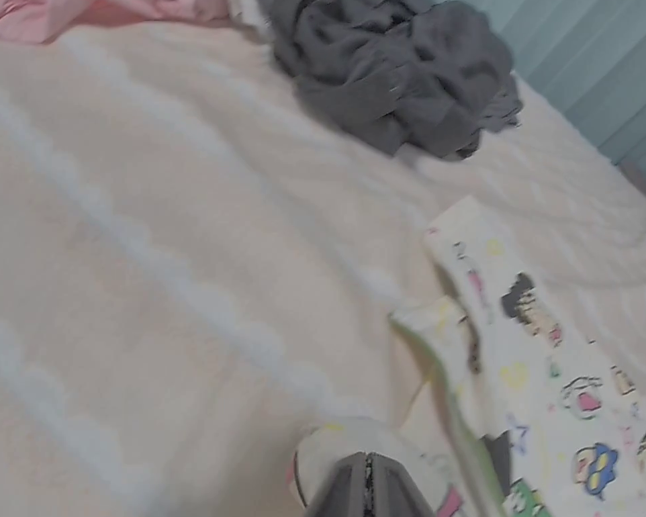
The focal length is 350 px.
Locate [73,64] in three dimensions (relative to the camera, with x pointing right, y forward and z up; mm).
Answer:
(-179, 204, 137)

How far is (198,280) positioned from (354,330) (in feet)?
0.27

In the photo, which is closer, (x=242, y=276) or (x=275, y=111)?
(x=242, y=276)

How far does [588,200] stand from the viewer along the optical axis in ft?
1.68

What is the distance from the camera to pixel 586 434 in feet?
0.62

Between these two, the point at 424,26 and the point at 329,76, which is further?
the point at 424,26

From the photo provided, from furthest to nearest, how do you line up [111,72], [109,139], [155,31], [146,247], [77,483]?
[155,31] → [111,72] → [109,139] → [146,247] → [77,483]

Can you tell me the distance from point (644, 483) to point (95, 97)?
508mm

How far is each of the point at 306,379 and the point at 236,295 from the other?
52 mm

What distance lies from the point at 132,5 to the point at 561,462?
1.557ft

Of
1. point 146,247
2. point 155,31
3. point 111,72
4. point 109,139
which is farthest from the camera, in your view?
point 155,31

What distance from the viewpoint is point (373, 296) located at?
0.632 ft

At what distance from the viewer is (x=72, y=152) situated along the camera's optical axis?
0.562ft

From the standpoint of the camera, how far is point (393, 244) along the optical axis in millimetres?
225

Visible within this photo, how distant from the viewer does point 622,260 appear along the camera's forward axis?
424 mm

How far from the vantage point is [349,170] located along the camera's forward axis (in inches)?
9.94

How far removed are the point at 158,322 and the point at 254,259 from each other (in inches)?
2.24

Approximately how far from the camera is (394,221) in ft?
0.79

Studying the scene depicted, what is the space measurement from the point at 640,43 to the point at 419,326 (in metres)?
1.49

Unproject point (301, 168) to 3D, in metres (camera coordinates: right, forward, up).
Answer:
(-0.015, 0.234, 0.061)

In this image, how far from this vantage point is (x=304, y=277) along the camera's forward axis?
18.3 centimetres

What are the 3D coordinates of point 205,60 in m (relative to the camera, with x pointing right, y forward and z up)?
(-0.100, 0.265, 0.163)

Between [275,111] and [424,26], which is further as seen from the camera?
[424,26]
